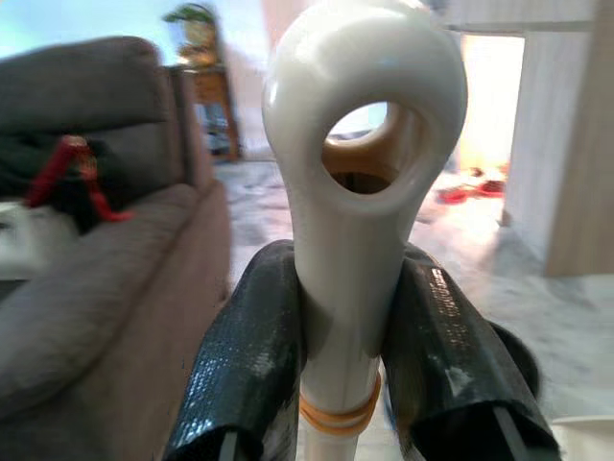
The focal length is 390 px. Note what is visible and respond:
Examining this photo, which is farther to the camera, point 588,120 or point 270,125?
point 588,120

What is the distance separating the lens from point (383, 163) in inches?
2.69

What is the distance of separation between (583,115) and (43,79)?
1385mm

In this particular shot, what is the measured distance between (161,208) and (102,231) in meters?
0.140

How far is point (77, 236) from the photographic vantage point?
0.907 meters

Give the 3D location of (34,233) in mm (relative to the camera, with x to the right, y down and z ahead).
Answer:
(-596, 11, 838)

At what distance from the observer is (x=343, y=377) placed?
90mm

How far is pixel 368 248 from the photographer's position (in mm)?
65

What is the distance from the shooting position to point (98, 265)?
76.9cm

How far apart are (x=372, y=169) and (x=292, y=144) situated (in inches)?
0.72

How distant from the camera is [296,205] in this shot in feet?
0.211

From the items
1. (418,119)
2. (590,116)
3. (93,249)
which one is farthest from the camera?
(590,116)

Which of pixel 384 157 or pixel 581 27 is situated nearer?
pixel 384 157

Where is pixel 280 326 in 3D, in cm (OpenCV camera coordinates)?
(-0.5, 1.6, 6.4)

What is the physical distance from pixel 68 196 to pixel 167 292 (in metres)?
0.312

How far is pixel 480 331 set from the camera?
62 mm

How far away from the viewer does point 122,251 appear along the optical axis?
0.791 m

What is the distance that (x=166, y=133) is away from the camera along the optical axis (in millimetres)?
1004

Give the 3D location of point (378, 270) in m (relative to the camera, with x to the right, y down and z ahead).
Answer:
(0.012, 0.007, 0.069)

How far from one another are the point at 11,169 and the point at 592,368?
1436 millimetres

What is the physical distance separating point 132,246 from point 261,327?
0.825 meters

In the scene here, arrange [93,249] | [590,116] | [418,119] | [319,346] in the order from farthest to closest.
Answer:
[590,116] > [93,249] > [319,346] > [418,119]

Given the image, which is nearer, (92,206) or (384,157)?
(384,157)
